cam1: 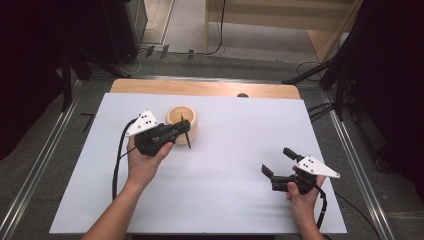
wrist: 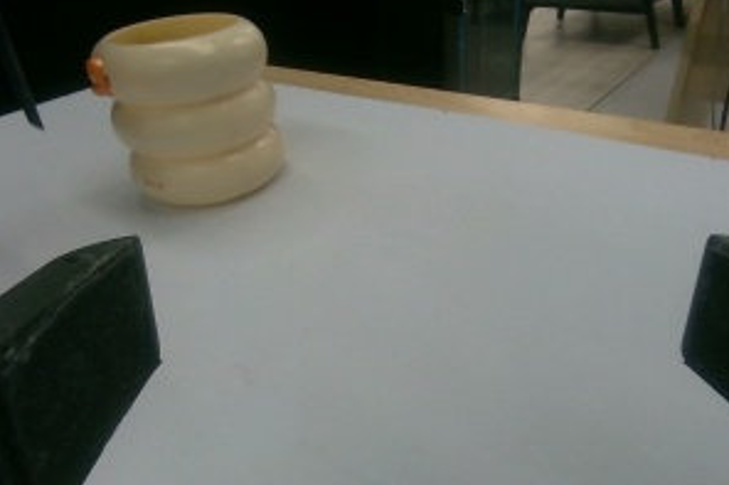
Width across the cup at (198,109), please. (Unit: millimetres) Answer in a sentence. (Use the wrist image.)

In reality, the cup at (198,109) is 98 mm wide.

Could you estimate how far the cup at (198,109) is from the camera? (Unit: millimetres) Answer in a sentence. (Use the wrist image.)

From where the picture was taken, the cup at (198,109) is about 305 mm away.

